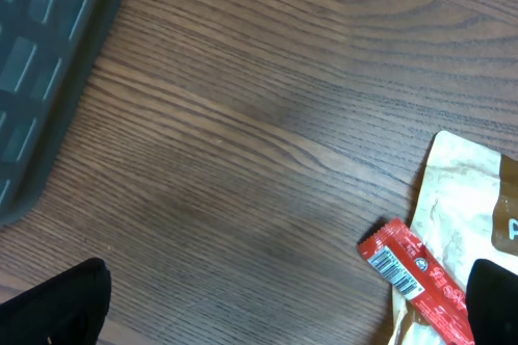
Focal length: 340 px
What is the projected distance from the fingertips to the brown snack pouch @ 506,211 along the approach direction?
9.6 cm
Is the gripper pointing at the red stick packet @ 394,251 tightly enough, meaning within 4.1 cm? Write 1 for yes and 0 for no.
0
What is the lateral distance, with direction, from the gripper tips to the brown snack pouch @ 506,211?
right: 13.3 cm
